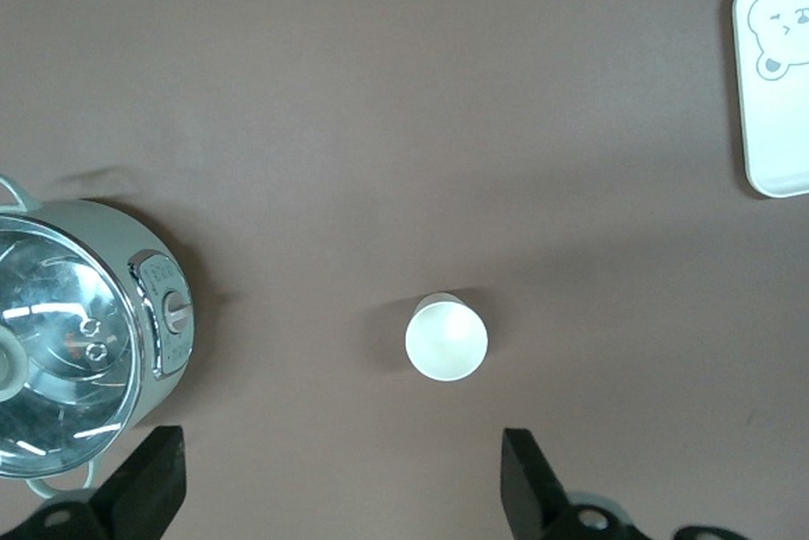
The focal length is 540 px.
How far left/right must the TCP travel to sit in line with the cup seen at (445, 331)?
right: 0.074 m
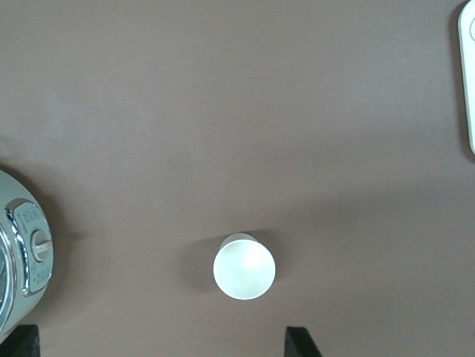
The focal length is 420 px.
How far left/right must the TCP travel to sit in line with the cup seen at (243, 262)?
right: 0.078 m
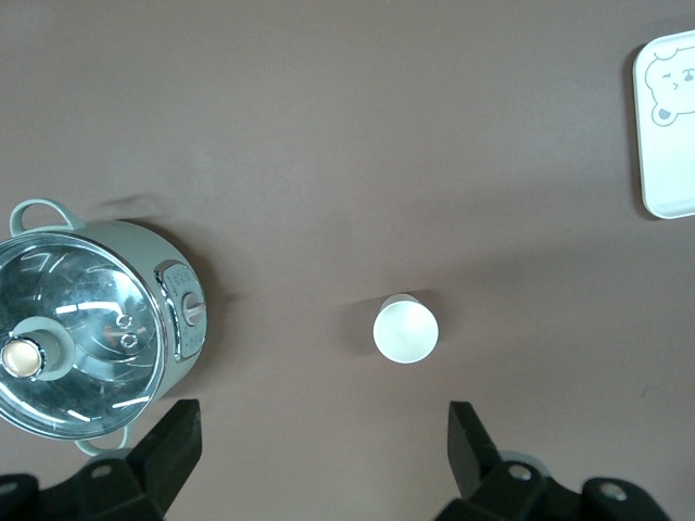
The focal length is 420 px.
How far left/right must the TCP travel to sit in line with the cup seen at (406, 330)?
right: 0.076 m
